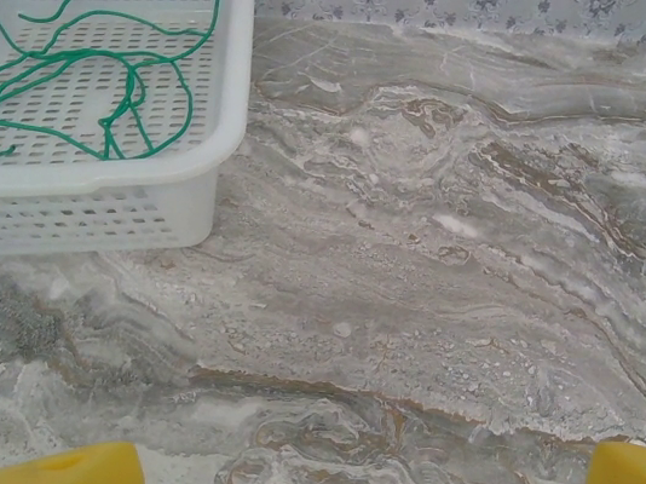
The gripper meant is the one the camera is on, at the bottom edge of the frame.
> Distance from the end of the fingers to the white basket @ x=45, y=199, please. Use cm. Roughly is fine. Just the number.
21
